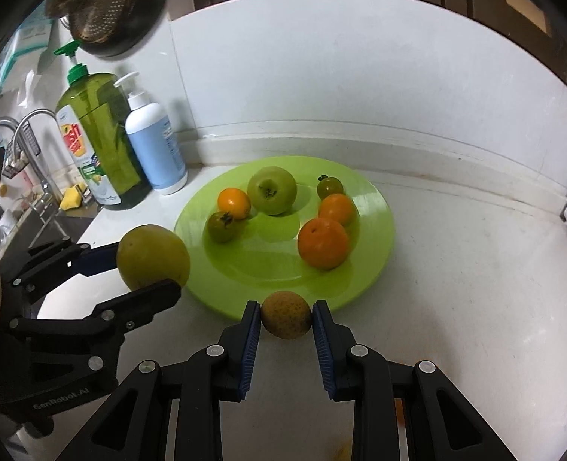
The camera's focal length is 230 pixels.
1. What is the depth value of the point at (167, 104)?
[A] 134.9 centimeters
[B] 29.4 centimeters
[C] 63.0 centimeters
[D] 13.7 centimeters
[B] 29.4 centimeters
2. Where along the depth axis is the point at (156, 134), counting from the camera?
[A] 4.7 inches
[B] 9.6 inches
[B] 9.6 inches
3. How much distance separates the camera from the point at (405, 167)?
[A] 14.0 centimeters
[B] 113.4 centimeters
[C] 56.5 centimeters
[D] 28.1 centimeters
[D] 28.1 centimeters
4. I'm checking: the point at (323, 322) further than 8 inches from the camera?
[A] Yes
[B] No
[B] No
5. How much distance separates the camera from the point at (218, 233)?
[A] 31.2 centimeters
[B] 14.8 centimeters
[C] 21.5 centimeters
[C] 21.5 centimeters
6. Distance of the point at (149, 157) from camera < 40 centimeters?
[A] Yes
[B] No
[A] Yes
